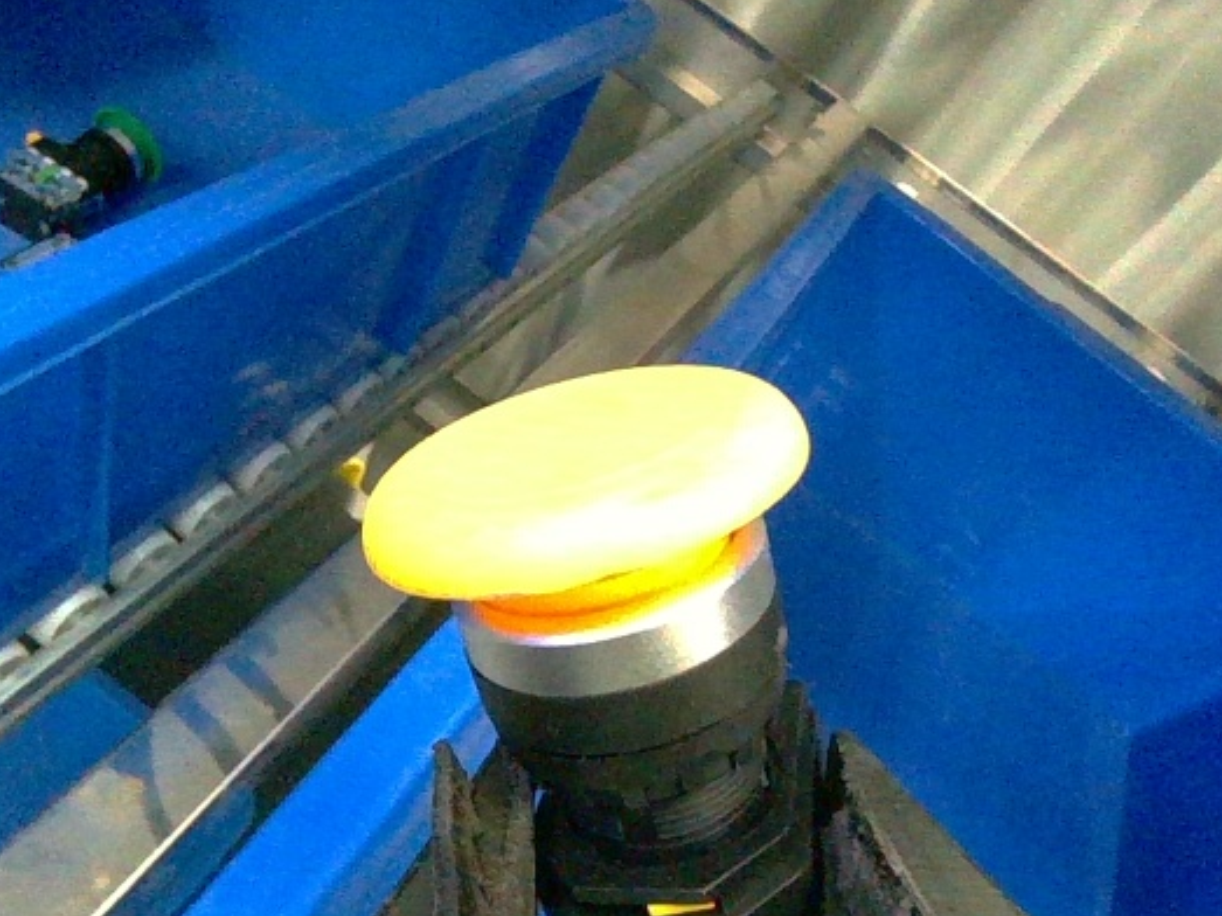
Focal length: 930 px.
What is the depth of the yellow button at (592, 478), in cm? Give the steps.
True size ≈ 3.9 cm
Edge pixels: (365, 540), (803, 422)
Size in pixels = √((803 - 365)² + (540 - 422)²) = 454 px
Depth = focal length × true size / size in pixels = 930 × 3.9 / 454 = 8.0 cm
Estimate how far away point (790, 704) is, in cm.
9.2
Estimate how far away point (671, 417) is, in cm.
8.3
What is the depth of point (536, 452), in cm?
8.4
